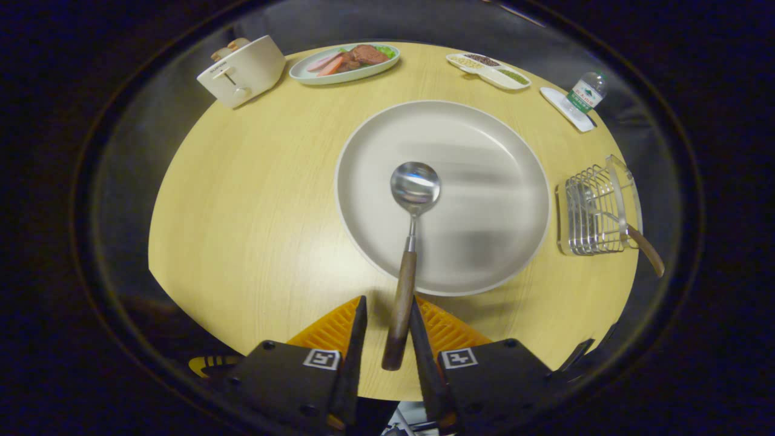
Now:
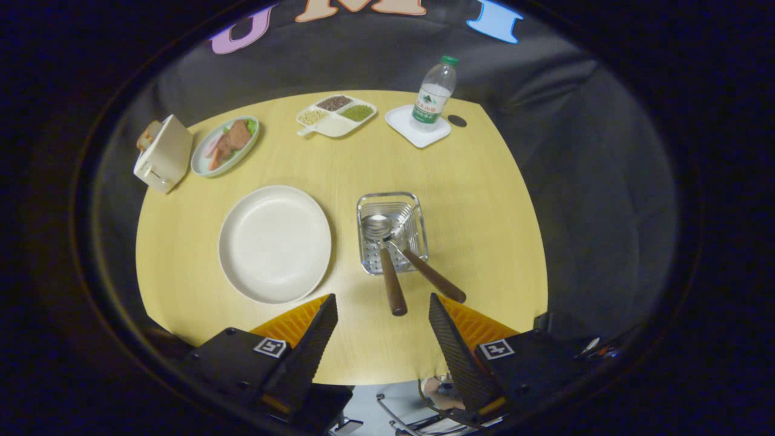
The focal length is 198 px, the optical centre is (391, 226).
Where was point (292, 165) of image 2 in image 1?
[459, 96]
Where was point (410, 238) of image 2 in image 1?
[592, 220]
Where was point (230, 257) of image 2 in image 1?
[350, 187]
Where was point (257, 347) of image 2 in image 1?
on the gripper
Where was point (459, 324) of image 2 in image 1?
on the gripper
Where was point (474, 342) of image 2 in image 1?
on the gripper
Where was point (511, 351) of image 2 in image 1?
on the gripper
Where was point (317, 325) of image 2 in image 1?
on the gripper
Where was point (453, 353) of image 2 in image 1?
on the gripper
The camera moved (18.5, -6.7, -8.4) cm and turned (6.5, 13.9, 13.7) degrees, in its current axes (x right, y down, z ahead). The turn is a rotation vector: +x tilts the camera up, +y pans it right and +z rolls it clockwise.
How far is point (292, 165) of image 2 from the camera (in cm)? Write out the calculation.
In image 1: (459, 96)
Lens distortion: too large to triangulate
Estimated depth: about 33.6 cm
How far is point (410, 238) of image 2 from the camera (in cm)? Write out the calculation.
In image 1: (592, 220)
Lens distortion: too large to triangulate
Estimated depth: about 30.3 cm
